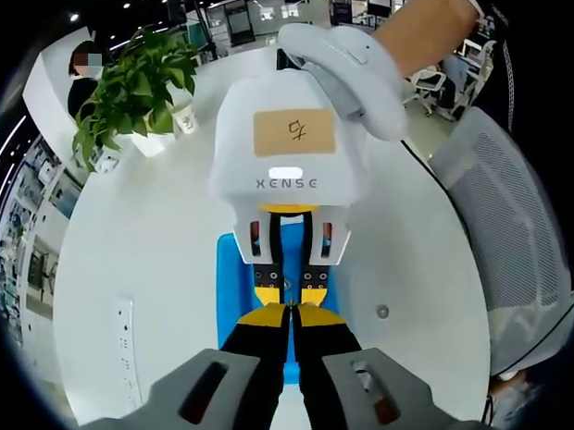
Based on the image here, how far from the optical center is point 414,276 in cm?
20.9

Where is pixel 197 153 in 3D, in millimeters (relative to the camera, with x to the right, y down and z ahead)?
(-206, -143, 401)

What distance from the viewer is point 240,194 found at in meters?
0.07

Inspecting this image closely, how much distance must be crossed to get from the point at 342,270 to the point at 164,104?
46.3 cm

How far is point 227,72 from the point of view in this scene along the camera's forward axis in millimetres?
758

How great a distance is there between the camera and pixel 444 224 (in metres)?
0.24

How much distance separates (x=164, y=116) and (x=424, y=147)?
1.82 meters

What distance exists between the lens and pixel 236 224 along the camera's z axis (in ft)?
0.45

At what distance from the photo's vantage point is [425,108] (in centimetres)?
160.3

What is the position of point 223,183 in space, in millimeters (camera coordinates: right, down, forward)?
(-22, -11, 64)

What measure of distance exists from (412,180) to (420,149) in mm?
1478

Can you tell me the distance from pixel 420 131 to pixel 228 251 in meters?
2.01

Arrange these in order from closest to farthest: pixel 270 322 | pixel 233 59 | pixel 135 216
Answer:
pixel 270 322 < pixel 135 216 < pixel 233 59

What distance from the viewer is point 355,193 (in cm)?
6.3

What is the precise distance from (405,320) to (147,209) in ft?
1.60

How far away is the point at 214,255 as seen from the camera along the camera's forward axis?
266mm

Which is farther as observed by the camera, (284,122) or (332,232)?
(332,232)

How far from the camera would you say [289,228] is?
21.4cm

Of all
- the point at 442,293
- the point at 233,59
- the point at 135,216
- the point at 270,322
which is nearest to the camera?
the point at 270,322

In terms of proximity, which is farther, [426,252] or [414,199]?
[414,199]

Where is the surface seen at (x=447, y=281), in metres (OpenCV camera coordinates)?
(0.226, 0.094, 0.193)

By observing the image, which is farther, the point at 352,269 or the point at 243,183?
the point at 352,269

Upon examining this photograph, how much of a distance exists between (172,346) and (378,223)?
1.145ft
